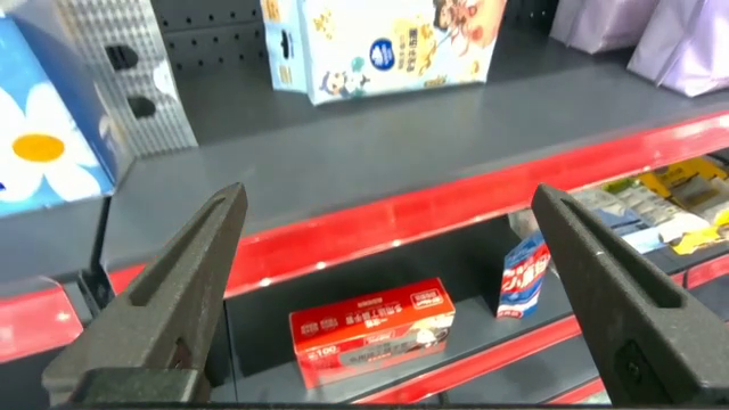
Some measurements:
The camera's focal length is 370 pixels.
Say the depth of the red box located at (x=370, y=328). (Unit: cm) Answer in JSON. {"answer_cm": 52.9}
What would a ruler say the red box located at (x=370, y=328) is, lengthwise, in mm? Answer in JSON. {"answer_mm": 236}
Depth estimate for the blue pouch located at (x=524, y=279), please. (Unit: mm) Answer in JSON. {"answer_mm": 619}
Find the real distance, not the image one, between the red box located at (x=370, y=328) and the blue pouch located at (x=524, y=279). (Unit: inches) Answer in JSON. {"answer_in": 11.0}
